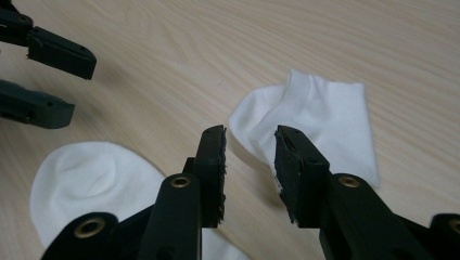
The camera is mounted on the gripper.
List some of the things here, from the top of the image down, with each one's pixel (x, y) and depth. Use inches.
- white sock: [333, 116], 6.5 in
- white sock: [76, 180], 6.5 in

